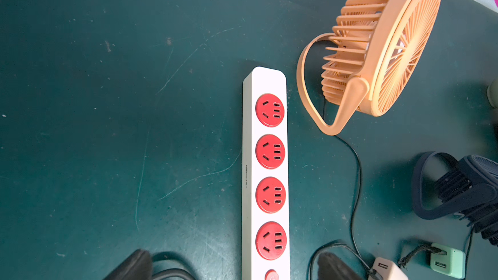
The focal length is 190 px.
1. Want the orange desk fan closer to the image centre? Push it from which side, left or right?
right
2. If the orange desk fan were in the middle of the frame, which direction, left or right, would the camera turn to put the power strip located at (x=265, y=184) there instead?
left
